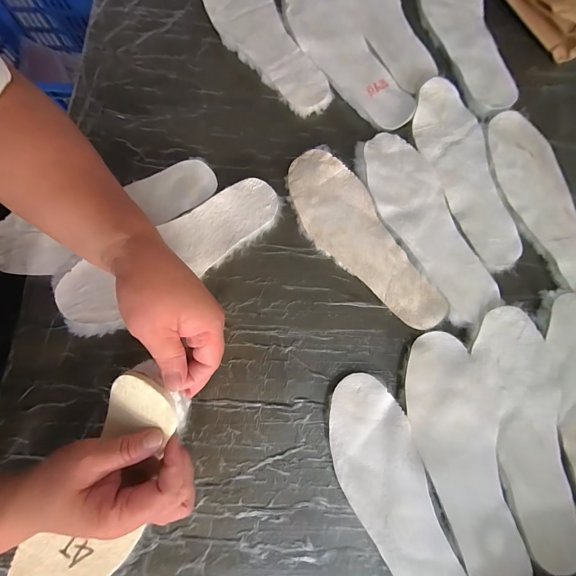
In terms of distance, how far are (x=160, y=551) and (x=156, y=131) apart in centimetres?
47.3

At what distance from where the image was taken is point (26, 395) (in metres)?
0.312

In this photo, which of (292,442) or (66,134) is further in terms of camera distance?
(292,442)

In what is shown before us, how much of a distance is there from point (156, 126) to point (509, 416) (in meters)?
0.540

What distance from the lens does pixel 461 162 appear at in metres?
0.385

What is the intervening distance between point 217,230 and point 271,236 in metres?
0.067

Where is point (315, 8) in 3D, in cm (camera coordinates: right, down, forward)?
(4.0, -39.7, 42.5)

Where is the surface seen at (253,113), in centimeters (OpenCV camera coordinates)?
(-4.7, -23.7, 40.7)

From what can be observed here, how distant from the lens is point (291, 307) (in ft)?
1.163

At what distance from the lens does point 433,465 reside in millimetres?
312

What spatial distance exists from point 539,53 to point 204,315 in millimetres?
601

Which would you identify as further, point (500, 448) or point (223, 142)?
point (223, 142)

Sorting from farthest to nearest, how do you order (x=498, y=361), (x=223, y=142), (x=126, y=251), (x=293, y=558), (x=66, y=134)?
(x=223, y=142) > (x=498, y=361) > (x=293, y=558) > (x=66, y=134) > (x=126, y=251)

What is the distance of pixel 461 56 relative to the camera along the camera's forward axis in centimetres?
42.1

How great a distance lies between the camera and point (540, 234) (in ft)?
1.203

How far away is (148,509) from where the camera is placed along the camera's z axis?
209mm

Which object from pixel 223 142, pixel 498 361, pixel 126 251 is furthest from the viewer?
pixel 223 142

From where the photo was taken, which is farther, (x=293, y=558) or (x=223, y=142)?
(x=223, y=142)

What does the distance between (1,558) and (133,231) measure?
1.105ft

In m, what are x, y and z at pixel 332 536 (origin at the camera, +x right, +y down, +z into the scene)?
(0.046, 0.253, 0.304)

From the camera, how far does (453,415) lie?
0.318m

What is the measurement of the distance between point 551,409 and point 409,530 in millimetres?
198

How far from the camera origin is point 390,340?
1.161 feet
